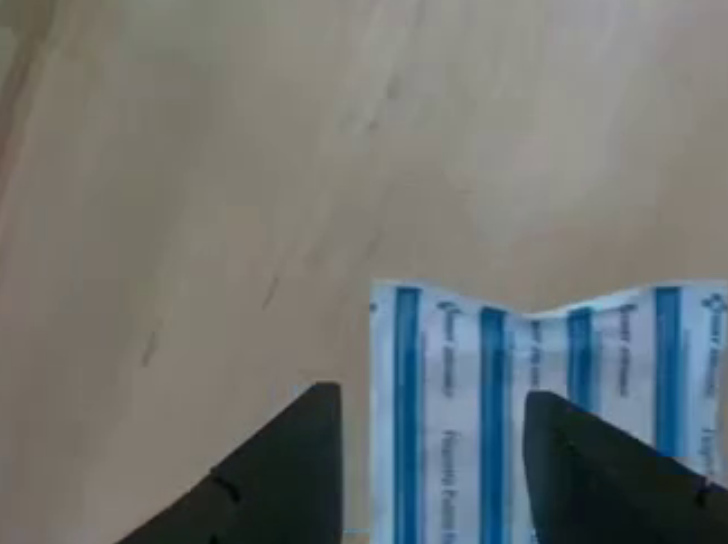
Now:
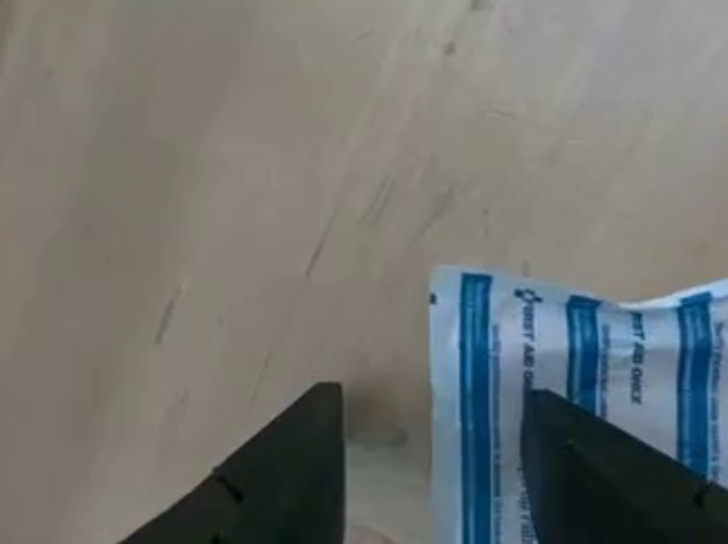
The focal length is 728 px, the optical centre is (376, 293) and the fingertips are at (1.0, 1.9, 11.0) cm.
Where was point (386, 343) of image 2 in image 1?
[334, 348]
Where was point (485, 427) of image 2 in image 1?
[413, 417]
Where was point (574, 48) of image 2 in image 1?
[468, 125]
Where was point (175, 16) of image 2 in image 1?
[159, 104]
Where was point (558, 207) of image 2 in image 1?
[467, 241]
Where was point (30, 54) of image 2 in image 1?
[44, 136]
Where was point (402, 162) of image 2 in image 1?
[340, 210]
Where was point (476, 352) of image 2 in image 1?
[406, 353]
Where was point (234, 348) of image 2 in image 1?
[208, 361]
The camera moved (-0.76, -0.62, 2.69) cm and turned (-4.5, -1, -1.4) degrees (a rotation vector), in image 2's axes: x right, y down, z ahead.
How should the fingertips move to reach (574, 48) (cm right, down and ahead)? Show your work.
Match in image 1: (468, 125)
Lens distortion: small
Without the rotation = (468, 125) rotated by (4.5, 1, 1.4) degrees = (488, 66)
Shift in x = 488 - 574 = -86 px
Pixels from centre = 488 - 376 = 112 px
Depth = (focal length * move right - pixels from centre * move ahead) / shift = (728 * (-0.76) - 112 * 2.69) / (-86) = (-553.28 - 301.28) / (-86) = -854.56 / (-86) = 9.9 cm
Right of the camera = (x - centre x) * depth / focal length = (574 - 376) * 9.9 / 728 = 2.7 cm
Down from the camera = (y - centre y) * depth / focal length = (48 - 293) * 9.9 / 728 = -3.3 cm
Offset = (right, down, depth) - fingertips = (2.7, -3.3, 9.9) - (1.0, 1.9, 11.0) = (1.7, -5.2, -1.1) cm
Would closing now pinch that exact spot? no
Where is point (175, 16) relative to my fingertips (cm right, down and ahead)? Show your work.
Match in image 1: (159, 104)
Lens distortion: small, but the parallax is too slight for a reliable depth
Estimated depth: about 10.4 cm
Right of the camera = (x - centre x) * depth / focal length = (175 - 376) * 10.4 / 728 = -2.9 cm
Down from the camera = (y - centre y) * depth / focal length = (16 - 293) * 10.4 / 728 = -4.0 cm
Offset = (right, down, depth) - fingertips = (-2.9, -4.0, 10.4) - (1.0, 1.9, 11.0) = (-3.9, -5.9, -0.6) cm
Would closing now pinch that exact spot? no
